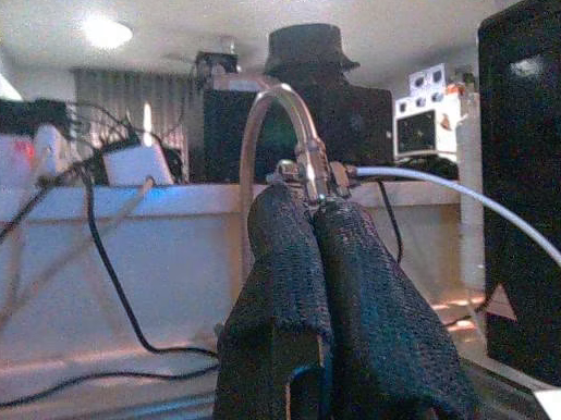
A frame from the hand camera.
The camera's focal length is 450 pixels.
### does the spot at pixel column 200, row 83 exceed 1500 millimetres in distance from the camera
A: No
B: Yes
A: No

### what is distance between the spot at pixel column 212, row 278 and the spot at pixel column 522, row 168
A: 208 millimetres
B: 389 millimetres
B: 389 millimetres

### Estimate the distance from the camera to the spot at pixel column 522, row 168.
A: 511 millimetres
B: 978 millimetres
A: 511 millimetres

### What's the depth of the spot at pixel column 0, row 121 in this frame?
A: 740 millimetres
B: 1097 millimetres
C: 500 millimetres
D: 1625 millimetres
C: 500 millimetres

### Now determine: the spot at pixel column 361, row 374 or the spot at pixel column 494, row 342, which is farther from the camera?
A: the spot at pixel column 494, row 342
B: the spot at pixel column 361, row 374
A: the spot at pixel column 494, row 342

